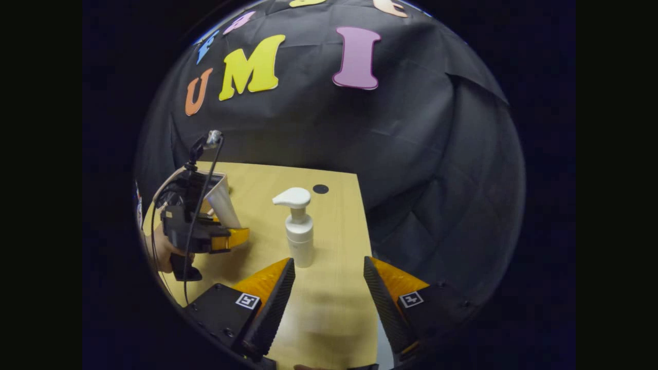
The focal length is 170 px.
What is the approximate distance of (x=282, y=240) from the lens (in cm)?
40.4

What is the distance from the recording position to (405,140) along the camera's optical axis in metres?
0.635

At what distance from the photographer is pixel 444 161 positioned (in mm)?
635

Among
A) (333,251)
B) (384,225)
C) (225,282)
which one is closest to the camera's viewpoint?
(225,282)

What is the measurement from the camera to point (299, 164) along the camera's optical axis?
739 mm

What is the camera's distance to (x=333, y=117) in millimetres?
592

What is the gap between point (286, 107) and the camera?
560 millimetres

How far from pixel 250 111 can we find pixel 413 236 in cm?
109.5

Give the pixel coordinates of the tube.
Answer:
[223,203]

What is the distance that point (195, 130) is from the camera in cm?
55.8

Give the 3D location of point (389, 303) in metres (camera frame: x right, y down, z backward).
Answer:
(0.035, 0.068, -0.075)

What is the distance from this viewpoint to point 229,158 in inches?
28.25

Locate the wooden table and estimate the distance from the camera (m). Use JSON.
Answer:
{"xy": [334, 313], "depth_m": 0.259}

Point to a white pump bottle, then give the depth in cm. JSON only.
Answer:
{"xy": [299, 226], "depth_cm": 26.7}

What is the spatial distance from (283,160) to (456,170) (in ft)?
2.548

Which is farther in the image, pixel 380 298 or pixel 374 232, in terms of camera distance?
pixel 374 232

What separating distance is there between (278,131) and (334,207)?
0.432 meters

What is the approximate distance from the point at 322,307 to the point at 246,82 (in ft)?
2.938

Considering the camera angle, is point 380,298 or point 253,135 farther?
point 253,135

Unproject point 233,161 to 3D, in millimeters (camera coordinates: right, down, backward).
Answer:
(-477, -220, -732)
